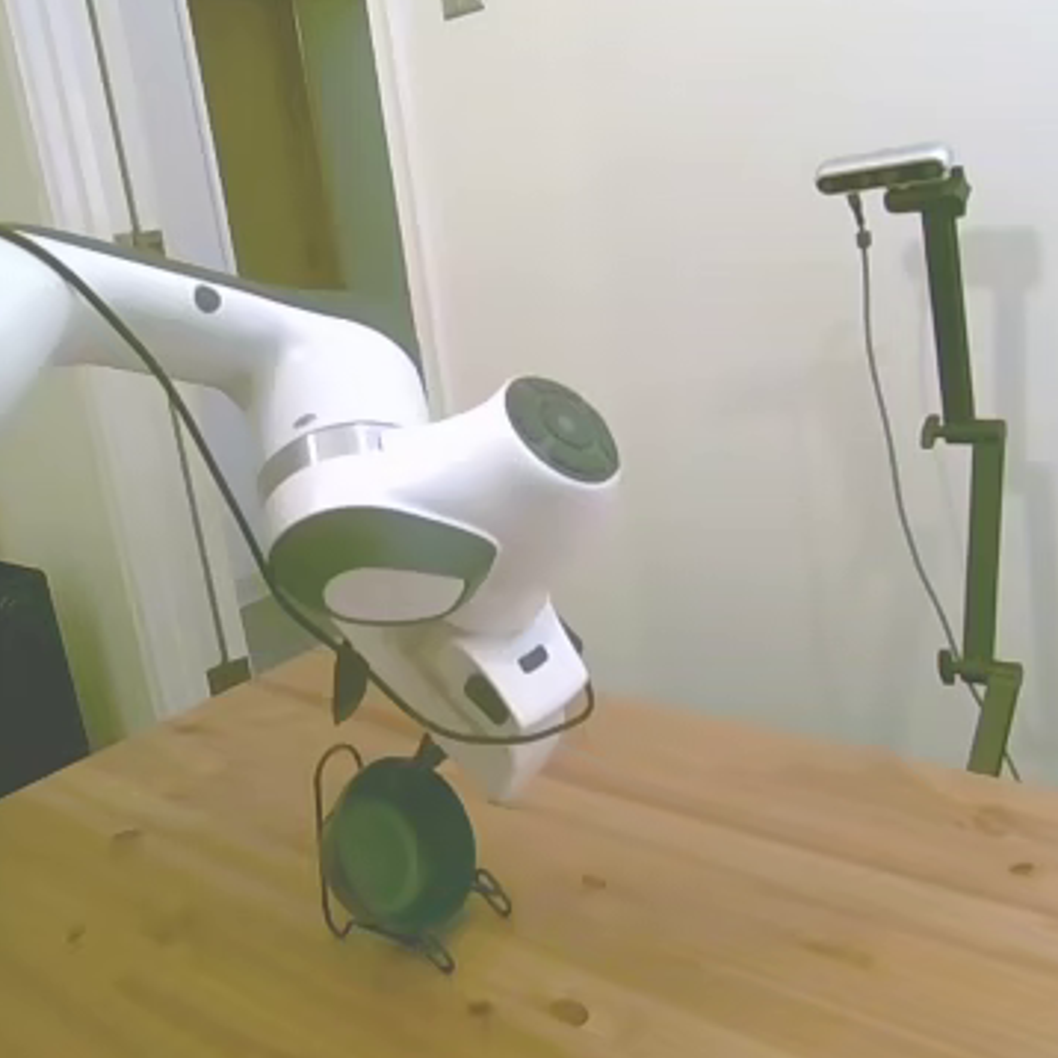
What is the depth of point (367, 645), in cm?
73.3
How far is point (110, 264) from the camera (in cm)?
52.5
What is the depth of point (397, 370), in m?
0.59
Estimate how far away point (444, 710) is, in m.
0.70
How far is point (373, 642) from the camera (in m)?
0.73
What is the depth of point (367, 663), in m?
0.75
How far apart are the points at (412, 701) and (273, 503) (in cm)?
22.0
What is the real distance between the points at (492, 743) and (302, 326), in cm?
26.5
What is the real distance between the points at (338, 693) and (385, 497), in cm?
29.4
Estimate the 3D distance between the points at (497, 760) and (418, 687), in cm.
6.9
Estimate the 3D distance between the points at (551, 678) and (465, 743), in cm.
7.9
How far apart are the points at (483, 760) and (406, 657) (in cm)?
7.7
